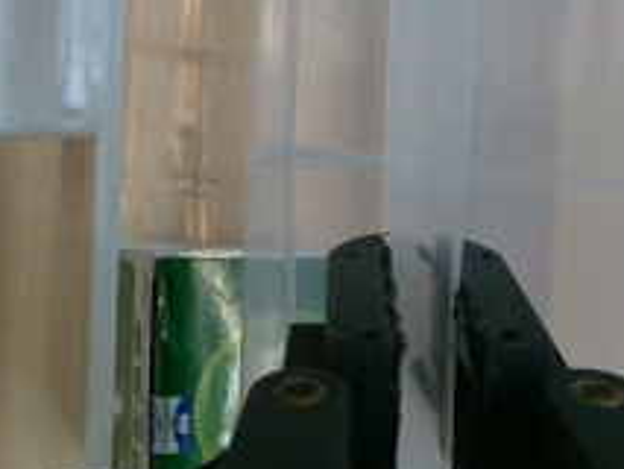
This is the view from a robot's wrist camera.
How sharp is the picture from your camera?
Somewhat blurry and low resolution
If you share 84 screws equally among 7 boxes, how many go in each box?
Each box gets 12 screws.
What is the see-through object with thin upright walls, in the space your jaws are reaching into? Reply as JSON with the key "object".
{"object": "clear plastic container"}
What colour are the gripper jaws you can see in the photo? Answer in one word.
Black
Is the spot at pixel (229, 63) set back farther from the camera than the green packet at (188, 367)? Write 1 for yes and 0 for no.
1
